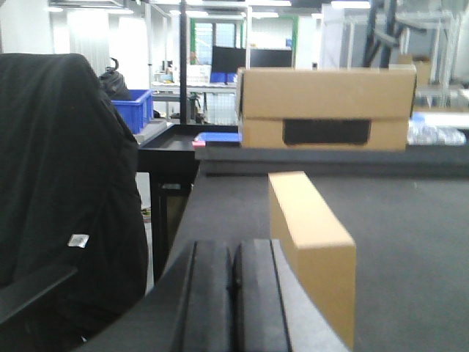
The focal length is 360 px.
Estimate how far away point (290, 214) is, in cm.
39.5
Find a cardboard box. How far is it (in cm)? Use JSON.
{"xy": [318, 246], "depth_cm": 32.4}
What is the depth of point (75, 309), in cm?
84.4
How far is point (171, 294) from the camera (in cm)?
8.2
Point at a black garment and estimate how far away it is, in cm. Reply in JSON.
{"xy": [69, 147], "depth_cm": 87.7}
